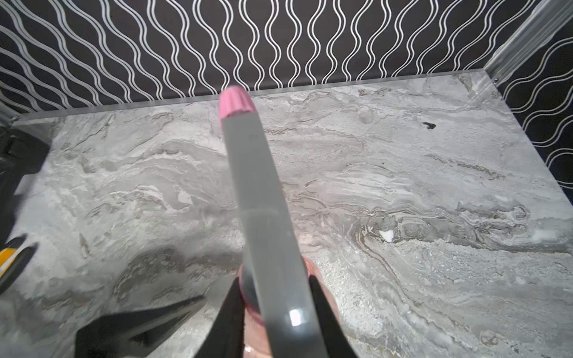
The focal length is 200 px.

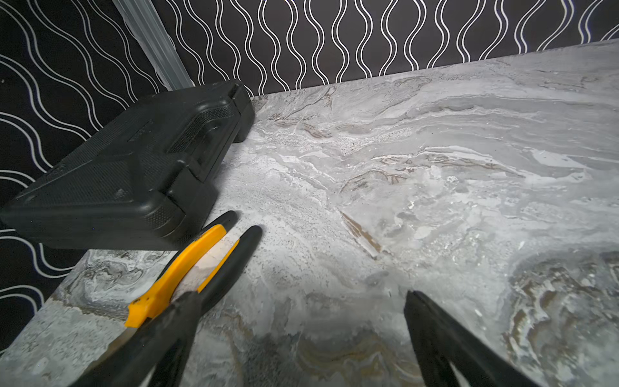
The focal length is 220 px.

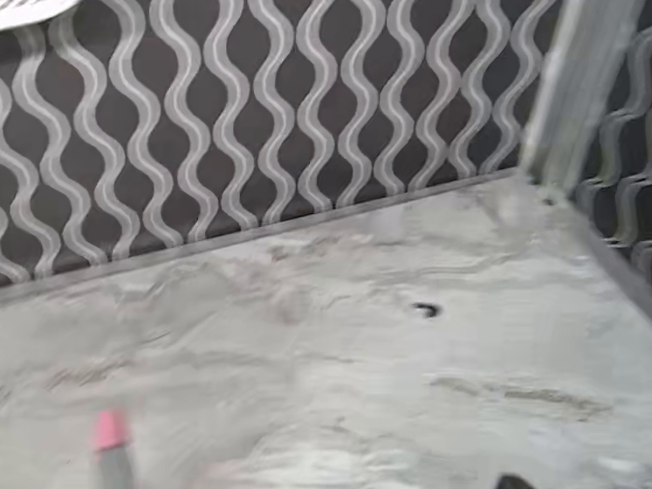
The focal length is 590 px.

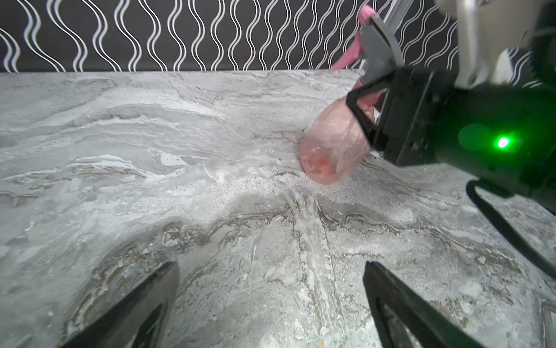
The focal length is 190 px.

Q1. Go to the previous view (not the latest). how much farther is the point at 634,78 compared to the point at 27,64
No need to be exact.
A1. 0.15 metres

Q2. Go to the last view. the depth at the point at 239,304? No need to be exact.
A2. 0.18 metres

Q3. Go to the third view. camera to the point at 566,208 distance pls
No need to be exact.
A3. 0.70 metres

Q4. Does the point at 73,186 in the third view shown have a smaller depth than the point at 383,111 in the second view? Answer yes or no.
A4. no

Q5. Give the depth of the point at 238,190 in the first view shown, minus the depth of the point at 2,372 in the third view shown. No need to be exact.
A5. -0.41 metres

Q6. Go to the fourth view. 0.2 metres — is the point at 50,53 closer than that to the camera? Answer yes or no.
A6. no

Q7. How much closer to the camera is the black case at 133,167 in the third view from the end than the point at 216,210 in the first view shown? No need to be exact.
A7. 0.15 metres

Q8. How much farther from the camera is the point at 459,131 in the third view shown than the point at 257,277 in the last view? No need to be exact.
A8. 0.44 metres

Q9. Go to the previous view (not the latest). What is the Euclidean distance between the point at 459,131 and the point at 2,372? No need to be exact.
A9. 0.50 metres

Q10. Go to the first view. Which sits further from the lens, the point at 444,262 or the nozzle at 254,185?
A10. the point at 444,262

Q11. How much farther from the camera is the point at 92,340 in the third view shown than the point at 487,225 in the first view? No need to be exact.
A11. 0.20 metres

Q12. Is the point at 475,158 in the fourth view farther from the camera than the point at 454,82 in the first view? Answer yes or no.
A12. no

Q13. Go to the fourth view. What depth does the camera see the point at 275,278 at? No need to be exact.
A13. 0.20 metres

